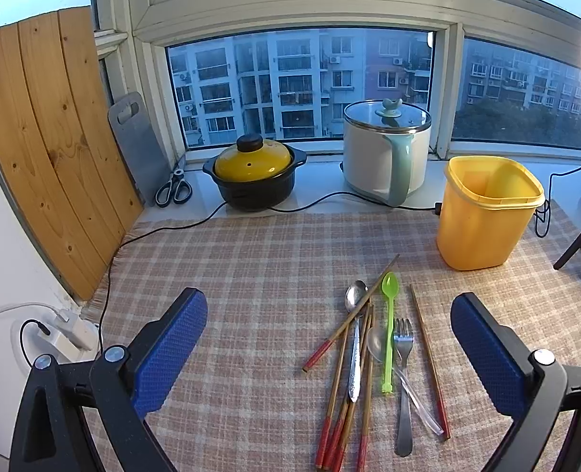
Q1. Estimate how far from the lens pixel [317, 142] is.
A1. About 69.4 centimeters

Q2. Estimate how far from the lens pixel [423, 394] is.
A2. About 26.8 centimeters

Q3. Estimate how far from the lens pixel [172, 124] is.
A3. About 65.5 centimeters

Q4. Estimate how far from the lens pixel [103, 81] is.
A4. About 48.6 centimeters

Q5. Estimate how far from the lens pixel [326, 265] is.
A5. About 43.2 centimeters

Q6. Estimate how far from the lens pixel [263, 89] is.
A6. About 62.4 centimeters

